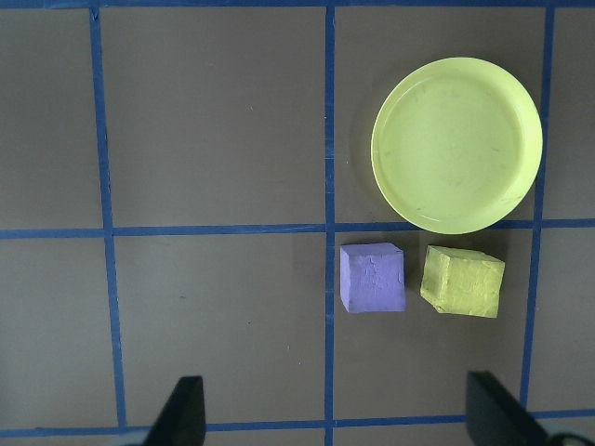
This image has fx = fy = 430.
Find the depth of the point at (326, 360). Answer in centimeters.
50.6 centimeters
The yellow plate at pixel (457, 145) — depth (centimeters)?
46.8 centimeters
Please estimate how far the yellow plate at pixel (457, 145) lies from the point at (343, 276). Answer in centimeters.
18.9 centimeters
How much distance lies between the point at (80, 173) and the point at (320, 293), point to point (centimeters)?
29.3 centimeters
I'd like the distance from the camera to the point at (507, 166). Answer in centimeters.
47.2 centimeters
